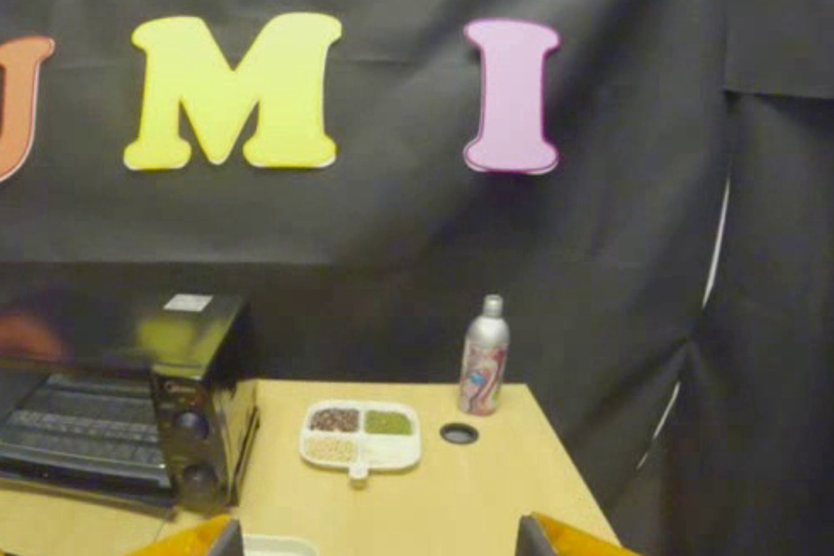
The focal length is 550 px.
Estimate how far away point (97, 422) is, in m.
0.602
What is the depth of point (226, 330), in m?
0.582
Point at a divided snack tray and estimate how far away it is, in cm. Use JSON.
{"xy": [354, 436], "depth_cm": 68.7}
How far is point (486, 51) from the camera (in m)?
0.811
